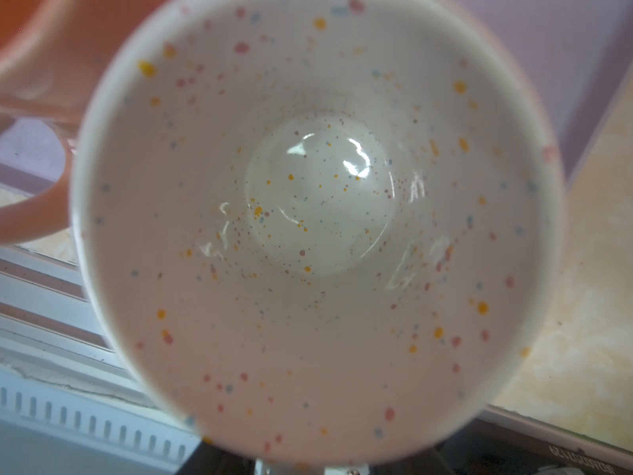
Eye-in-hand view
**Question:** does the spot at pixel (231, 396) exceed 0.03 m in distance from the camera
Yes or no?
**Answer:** yes

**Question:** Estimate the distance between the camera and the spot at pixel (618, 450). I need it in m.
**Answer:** It's roughly 0.180 m from the lens.

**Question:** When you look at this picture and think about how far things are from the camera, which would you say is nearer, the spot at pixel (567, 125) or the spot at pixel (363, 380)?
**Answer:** The spot at pixel (363, 380), I think.

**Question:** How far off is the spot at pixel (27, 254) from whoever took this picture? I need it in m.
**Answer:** Its depth is about 0.161 m.

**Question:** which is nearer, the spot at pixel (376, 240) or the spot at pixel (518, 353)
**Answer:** The spot at pixel (518, 353) is in front.

